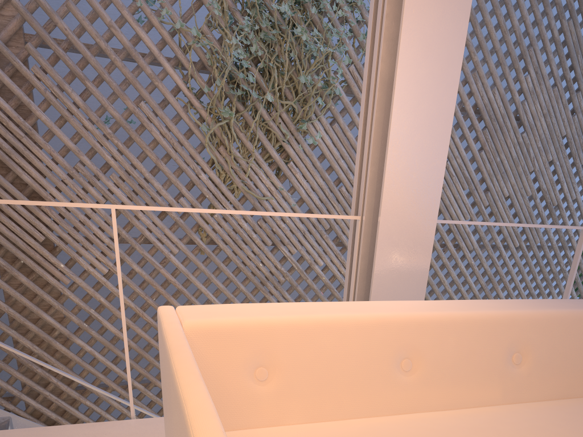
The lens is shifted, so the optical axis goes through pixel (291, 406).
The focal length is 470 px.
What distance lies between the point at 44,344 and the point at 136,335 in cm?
45

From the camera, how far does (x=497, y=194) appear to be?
3078mm

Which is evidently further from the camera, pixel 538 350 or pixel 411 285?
pixel 411 285

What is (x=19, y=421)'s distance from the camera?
7.77 ft

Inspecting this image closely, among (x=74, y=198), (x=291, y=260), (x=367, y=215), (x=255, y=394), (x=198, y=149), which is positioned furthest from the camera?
(x=291, y=260)

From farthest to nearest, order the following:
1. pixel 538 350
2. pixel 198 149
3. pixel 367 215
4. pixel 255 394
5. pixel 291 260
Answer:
pixel 291 260, pixel 198 149, pixel 367 215, pixel 538 350, pixel 255 394

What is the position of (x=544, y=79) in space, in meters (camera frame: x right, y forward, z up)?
(1.56, 2.88, 2.01)

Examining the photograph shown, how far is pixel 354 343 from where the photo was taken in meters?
0.72

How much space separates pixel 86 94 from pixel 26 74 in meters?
0.23

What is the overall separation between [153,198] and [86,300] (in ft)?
1.97

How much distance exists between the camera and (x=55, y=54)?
1.95 metres

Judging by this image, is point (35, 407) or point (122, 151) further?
point (35, 407)

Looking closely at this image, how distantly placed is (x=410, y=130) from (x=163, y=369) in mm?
770

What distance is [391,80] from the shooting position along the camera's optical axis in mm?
1021

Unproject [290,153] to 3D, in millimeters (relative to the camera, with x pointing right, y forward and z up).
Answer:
(-7, 2433, 1317)

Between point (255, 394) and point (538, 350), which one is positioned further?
point (538, 350)

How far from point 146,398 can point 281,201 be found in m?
2.29

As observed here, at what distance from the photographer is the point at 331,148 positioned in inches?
98.7

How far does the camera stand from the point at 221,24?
2045 mm

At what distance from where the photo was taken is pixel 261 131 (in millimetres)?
2338

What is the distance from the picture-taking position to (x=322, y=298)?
283 centimetres

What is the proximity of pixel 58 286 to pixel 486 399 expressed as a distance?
2104 millimetres

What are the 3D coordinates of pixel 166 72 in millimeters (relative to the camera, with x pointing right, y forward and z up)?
(-569, 2132, 1522)
